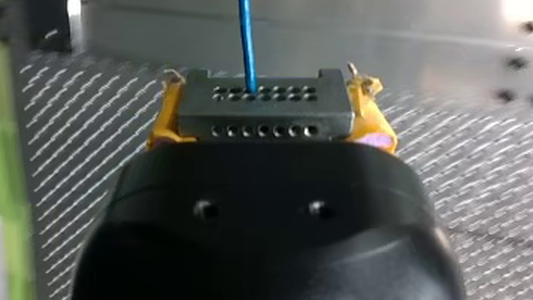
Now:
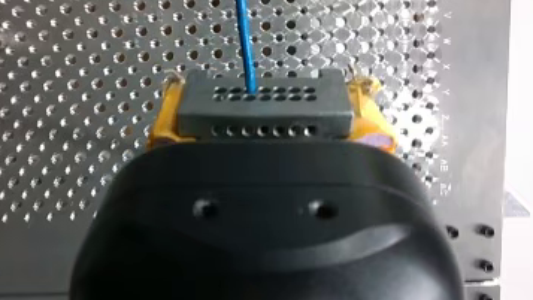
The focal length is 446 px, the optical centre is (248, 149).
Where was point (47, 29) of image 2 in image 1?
out of view
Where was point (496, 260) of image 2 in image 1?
out of view
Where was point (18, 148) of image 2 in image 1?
out of view
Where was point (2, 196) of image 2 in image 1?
out of view
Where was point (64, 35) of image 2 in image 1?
out of view
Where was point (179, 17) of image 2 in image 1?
out of view
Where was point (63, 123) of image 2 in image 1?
out of view
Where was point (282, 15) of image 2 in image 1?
out of view
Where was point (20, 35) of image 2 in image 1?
out of view
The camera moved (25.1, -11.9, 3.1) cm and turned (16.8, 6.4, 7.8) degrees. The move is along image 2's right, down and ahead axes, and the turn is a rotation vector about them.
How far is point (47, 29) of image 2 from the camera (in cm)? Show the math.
Same point in image 1: out of view, so can't triangulate
Estimated depth ≈ 36.5 cm
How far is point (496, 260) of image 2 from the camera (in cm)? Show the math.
Same point in image 1: out of view, so can't triangulate
Estimated depth ≈ 37.9 cm
